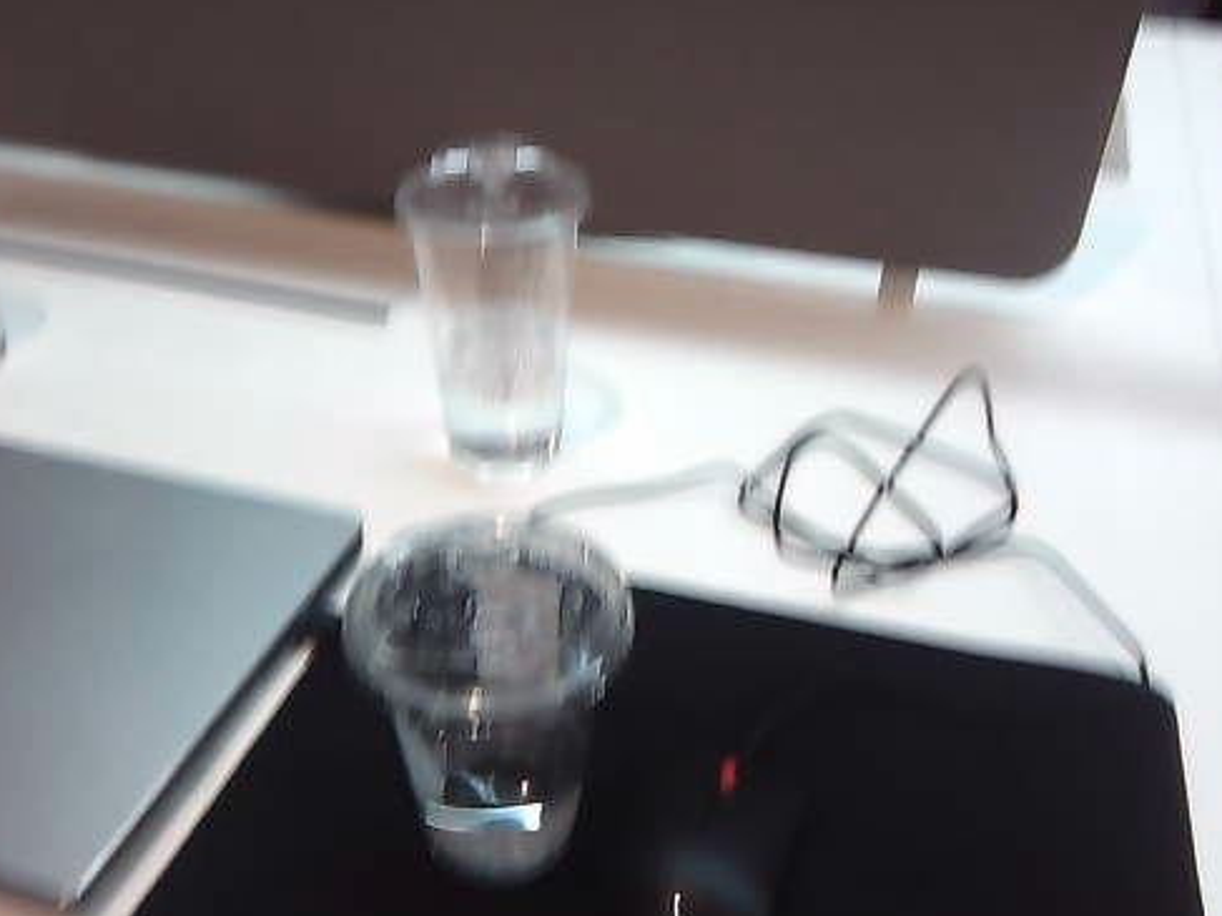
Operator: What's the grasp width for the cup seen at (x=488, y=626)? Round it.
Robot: Around 8 cm
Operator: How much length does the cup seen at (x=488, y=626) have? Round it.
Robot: Around 12 cm
